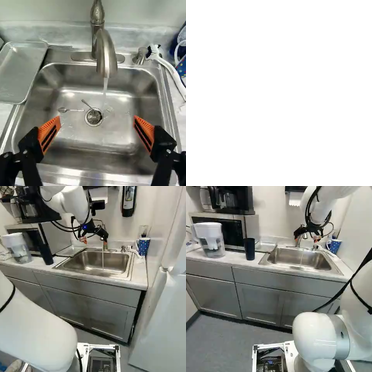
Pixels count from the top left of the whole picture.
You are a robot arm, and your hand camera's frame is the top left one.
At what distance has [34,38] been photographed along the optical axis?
1.612 feet

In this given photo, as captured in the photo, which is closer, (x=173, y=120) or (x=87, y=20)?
(x=173, y=120)

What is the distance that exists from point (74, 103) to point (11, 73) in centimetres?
34.1

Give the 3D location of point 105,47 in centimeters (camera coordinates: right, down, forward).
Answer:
(2.9, -10.0, 20.9)

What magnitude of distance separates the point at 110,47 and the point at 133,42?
0.32 m

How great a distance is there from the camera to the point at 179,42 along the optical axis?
0.34 m

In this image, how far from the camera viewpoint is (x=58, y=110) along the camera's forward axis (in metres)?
0.57

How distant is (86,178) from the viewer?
0.911 ft

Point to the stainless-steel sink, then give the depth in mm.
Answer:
[118, 107], 568 mm

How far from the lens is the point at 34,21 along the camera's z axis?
0.44 meters

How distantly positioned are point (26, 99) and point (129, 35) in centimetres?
51.7

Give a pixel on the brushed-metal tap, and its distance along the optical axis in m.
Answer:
(107,58), 0.206 m

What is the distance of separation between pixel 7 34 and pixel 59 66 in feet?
1.03

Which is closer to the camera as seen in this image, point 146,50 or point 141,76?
point 146,50

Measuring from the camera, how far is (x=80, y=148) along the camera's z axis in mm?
481

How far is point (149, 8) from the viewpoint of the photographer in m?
0.35

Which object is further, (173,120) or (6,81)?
(6,81)

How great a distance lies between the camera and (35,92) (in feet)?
1.37

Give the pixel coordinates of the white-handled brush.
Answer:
(174, 79)

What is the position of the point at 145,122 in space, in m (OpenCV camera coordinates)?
(0.085, 0.048, 0.144)

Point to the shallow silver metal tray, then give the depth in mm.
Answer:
[12,71], 446 mm
